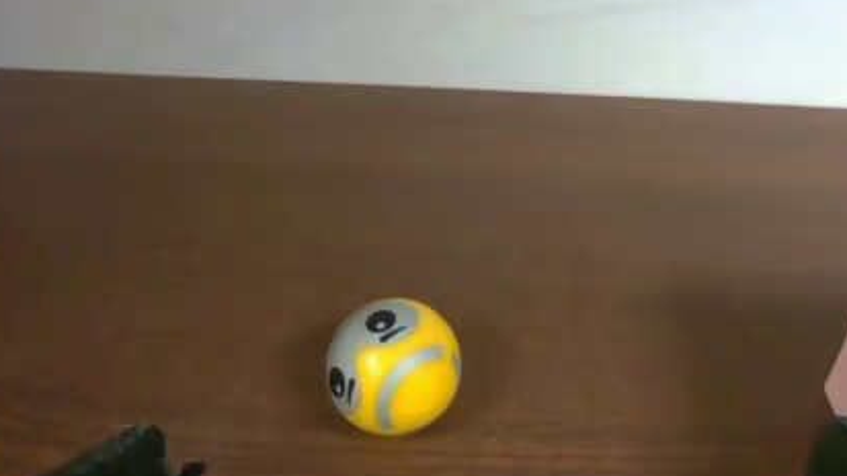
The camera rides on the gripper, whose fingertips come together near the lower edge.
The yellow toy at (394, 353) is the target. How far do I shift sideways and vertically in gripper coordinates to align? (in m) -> left: 0.043 m / down: 0.097 m
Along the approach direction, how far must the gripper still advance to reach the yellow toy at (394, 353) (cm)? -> 15.1 cm
